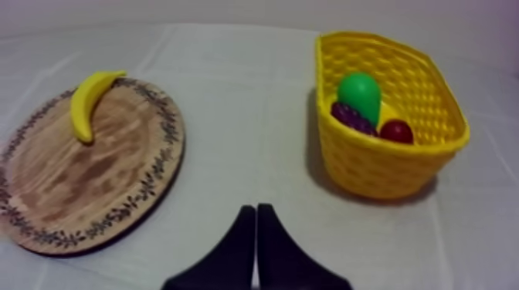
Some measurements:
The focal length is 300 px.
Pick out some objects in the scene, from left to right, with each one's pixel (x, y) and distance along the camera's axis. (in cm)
- round wooden board: [60, 194], 30.5 cm
- yellow toy banana: [84, 99], 37.4 cm
- purple toy grapes: [345, 114], 34.1 cm
- green toy vegetable: [360, 91], 38.9 cm
- red toy fruit: [395, 130], 36.1 cm
- yellow basket: [413, 89], 41.2 cm

